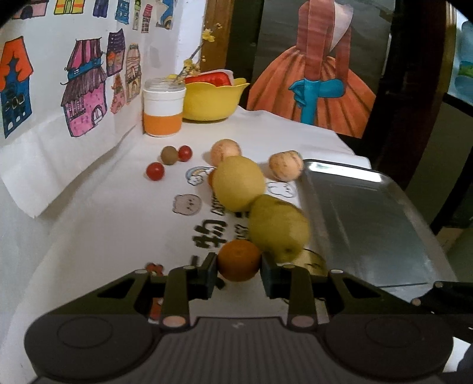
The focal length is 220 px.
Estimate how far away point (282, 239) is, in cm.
16.9
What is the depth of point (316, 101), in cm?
82.6
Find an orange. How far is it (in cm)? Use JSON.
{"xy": [239, 260], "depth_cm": 13.5}
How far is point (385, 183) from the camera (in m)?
0.354
